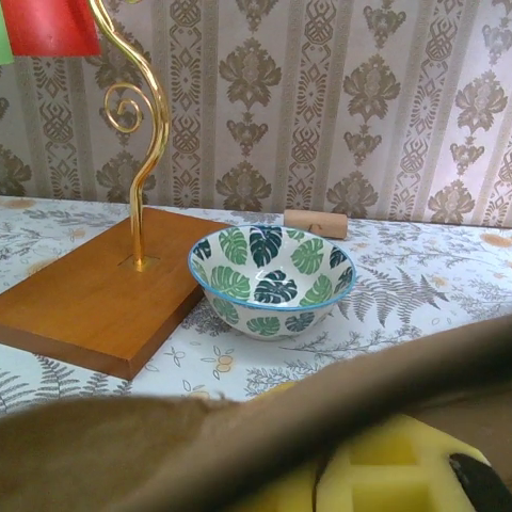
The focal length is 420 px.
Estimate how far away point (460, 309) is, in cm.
38.4
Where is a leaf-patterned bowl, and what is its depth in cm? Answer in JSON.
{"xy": [272, 280], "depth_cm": 35.9}
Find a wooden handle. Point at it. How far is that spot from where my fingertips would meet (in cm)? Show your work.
Where the fingertips would meet: at (315, 408), depth ≈ 9.4 cm
Wooden handle: at (323, 224), depth ≈ 46.7 cm
Forward = object depth - fingertip depth = 46.7 - 9.4 = 37.3 cm
Right of the fingertips ≈ 1.6 cm
Down from the fingertips ≈ -7.0 cm
Straight-line distance = √(forward² + right² + down²) = √(37.3² + 1.6² + (-7.0)²) = 38.0 cm
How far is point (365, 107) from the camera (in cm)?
49.6
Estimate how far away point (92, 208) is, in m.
0.473
